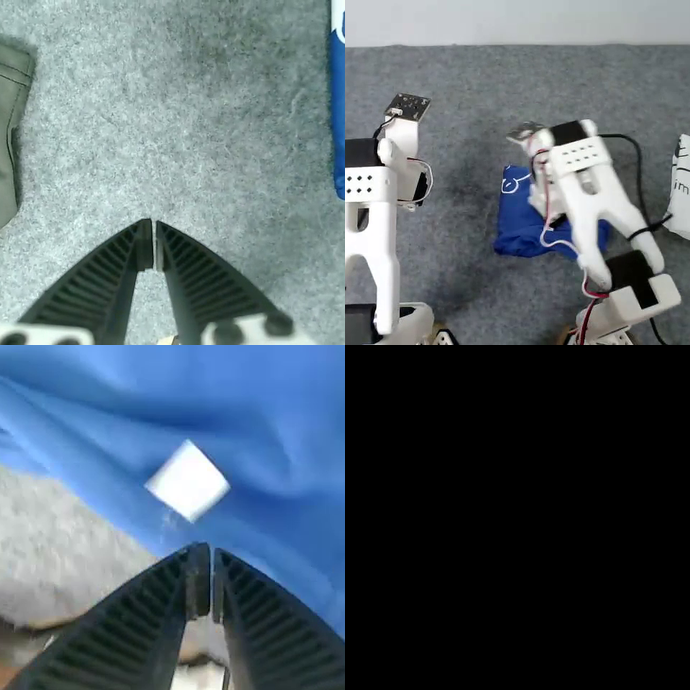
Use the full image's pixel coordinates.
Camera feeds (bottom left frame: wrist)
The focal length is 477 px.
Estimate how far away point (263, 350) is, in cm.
15.6
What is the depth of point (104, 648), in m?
0.09
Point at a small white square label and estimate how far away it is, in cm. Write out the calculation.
Pixel: (188, 481)
Edge pixels: (165, 461), (210, 506)
Span in the image = √((210 - 165)² + (506 - 461)²) = 64 px
Real span ≈ 2.5 cm
Distance from the camera = focal length · real span / span in the image = 477 · 2.5 / 64 = 18.6 cm
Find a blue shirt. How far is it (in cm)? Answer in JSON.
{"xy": [264, 384], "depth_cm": 16.3}
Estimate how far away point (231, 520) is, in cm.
19.0
